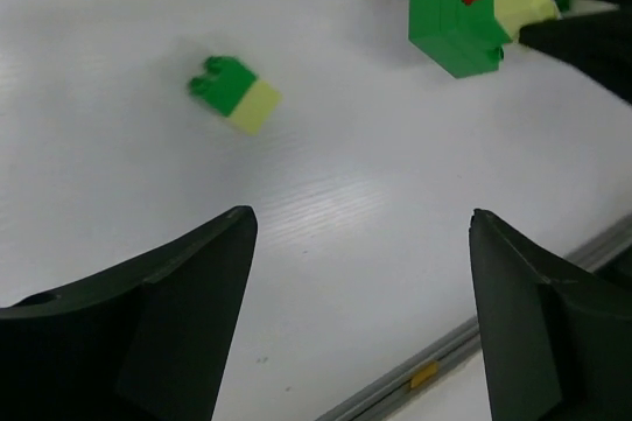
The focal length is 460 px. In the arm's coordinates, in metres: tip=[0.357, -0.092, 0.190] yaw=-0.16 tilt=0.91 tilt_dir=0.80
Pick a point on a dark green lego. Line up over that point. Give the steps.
Dark green lego: at (226, 79)
Going straight down, the gripper lands at: (200, 153)
Gap right in the image ≈ 0.009 m
Gap up in the image ≈ 0.045 m
Image right, in the arm's axes = (cos(yaw), sin(yaw)) = (cos(-0.16), sin(-0.16)) = (0.987, -0.159)
Image up, in the arm's axes = (-sin(yaw), cos(yaw)) = (0.159, 0.987)
Move = gap right × image right + gap up × image up = 0.009 × (0.987, -0.159) + 0.045 × (0.159, 0.987) = (0.016, 0.043) m
Target = tip + move = (0.357, -0.092) + (0.016, 0.043) = (0.373, -0.049) m
Distance to move = √(0.016² + 0.043²) = 0.046 m
Lined up before moving (within 0.02 m)? 0.046 ≥ 0.02, so no
